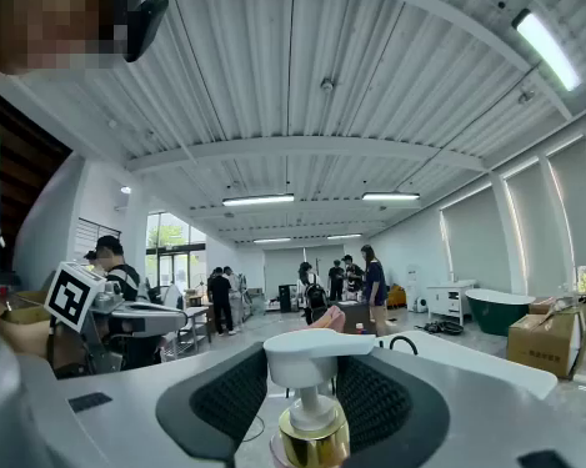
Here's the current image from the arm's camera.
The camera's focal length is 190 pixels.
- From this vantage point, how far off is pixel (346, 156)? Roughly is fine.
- Pixel (346, 156) sits about 256 cm away.
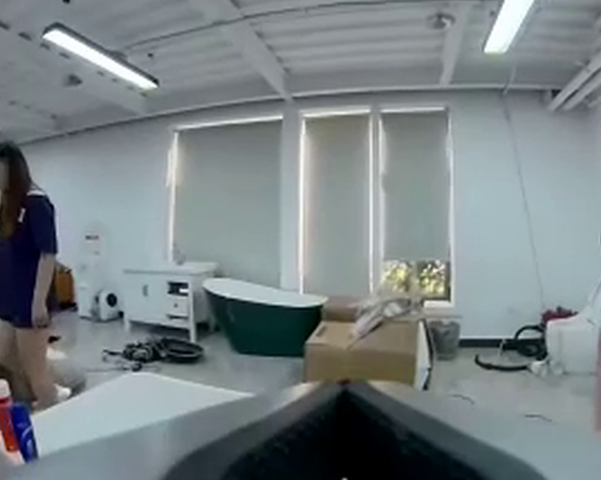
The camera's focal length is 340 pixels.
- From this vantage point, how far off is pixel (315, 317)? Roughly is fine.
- Pixel (315, 317) sits about 297 cm away.
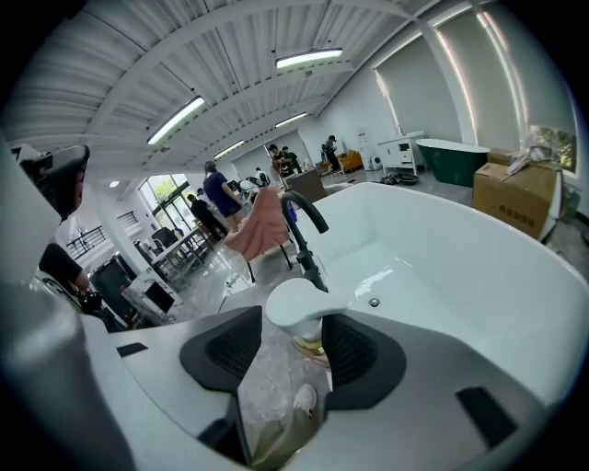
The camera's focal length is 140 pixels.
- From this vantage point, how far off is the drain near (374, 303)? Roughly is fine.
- The drain near (374, 303) sits about 71 cm away.
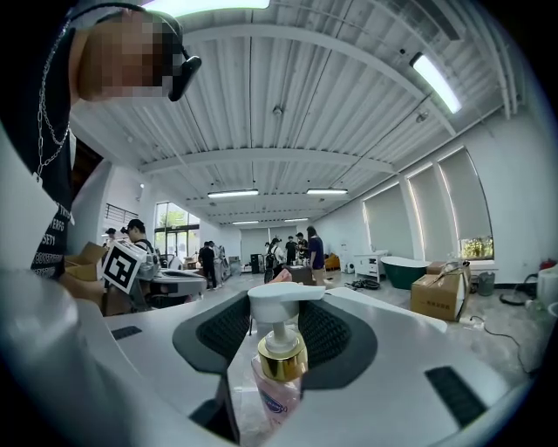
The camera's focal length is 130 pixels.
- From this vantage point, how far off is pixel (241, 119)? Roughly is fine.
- Pixel (241, 119) sits about 141 cm away.
